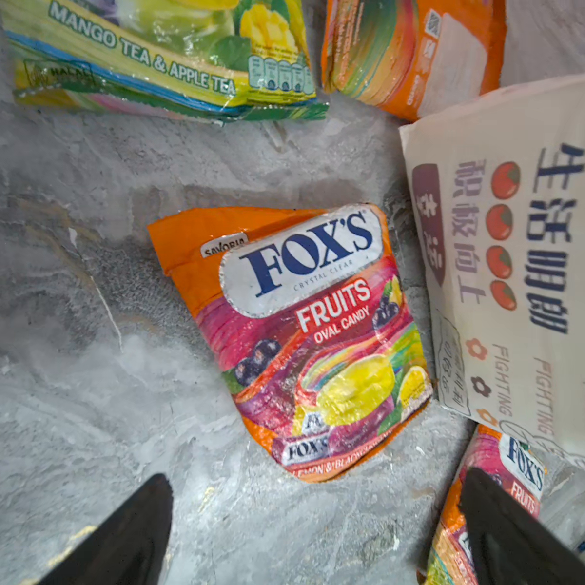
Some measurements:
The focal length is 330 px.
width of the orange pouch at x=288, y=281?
Close to 10.9 cm.
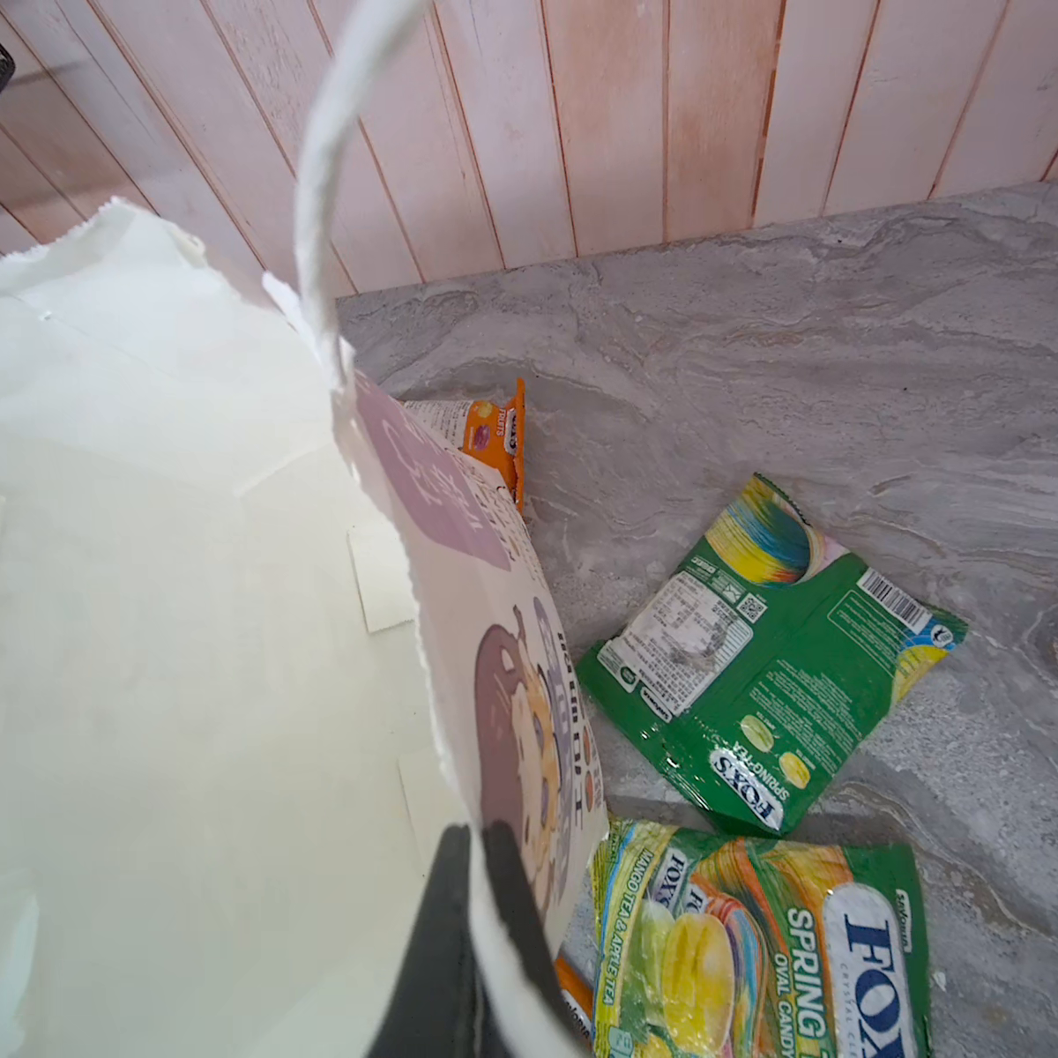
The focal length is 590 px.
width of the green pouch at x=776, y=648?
Close to 16.0 cm.
